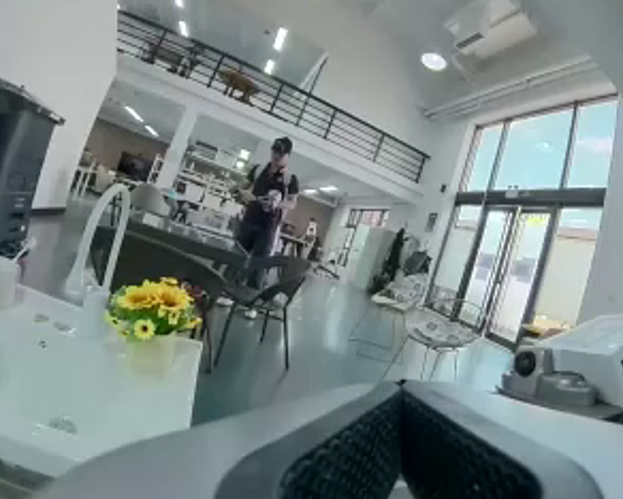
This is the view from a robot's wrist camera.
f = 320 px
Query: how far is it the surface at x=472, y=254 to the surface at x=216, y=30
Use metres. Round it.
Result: 6.5 metres
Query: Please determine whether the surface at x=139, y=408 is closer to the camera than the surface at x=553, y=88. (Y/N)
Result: Y
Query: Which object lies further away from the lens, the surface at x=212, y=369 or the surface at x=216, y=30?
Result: the surface at x=216, y=30
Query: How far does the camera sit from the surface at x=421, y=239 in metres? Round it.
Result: 6.5 metres
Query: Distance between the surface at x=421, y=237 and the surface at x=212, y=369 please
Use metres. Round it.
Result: 5.5 metres
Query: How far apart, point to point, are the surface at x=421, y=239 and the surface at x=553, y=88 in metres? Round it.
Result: 3.9 metres
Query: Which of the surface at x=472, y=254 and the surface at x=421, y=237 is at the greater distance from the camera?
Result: the surface at x=421, y=237
